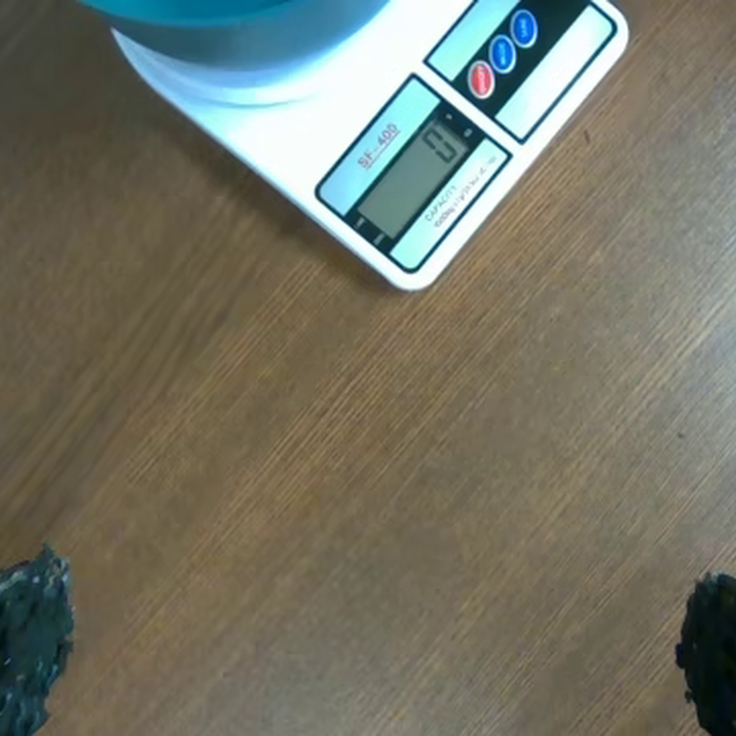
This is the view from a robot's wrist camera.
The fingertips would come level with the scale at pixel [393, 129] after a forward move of 22.8 centimetres.
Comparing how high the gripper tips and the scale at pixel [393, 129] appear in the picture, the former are lower.
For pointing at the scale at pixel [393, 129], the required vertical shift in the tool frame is up.
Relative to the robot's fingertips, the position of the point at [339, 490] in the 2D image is higher.
